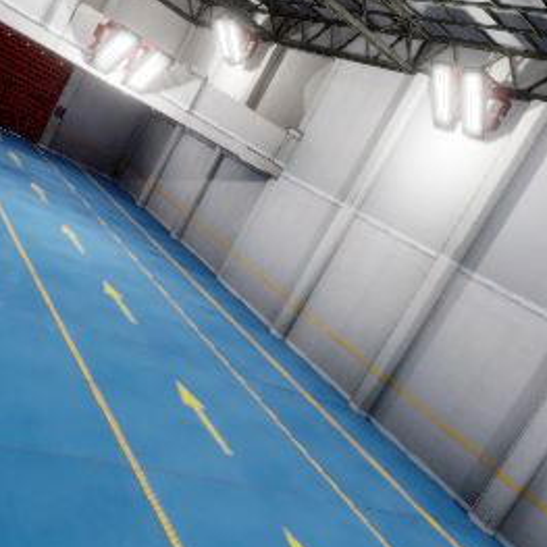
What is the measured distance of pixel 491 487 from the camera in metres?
12.4

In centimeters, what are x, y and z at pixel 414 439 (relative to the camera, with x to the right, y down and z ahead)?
(304, 361, 1429)

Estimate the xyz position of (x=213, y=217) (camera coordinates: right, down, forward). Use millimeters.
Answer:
(-2181, -1972, 23879)

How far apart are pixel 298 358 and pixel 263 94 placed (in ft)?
36.1

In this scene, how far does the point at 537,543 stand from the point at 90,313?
8996 millimetres

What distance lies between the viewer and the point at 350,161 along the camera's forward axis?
62.3 ft

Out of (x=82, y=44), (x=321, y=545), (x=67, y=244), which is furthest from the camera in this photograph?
(x=82, y=44)

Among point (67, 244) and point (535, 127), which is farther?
point (67, 244)

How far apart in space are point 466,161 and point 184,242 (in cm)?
1205

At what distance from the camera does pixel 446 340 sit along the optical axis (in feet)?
47.8

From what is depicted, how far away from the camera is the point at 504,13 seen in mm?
14463

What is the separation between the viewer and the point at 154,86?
59.9ft

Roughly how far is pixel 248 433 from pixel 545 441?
217 inches

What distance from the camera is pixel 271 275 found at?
65.3 feet

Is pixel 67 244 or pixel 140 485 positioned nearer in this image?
pixel 140 485

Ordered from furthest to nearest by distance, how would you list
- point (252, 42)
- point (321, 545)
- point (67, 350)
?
point (252, 42) > point (67, 350) > point (321, 545)

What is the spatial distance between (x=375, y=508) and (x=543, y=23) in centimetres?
1026

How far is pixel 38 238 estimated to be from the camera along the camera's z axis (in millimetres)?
15013

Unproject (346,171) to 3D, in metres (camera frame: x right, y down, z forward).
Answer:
(2.04, -2.85, 18.96)

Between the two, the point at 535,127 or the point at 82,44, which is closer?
the point at 535,127

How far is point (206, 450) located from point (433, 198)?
9.47m

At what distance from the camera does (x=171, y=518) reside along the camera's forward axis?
7.17 meters

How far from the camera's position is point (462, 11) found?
15.6 m
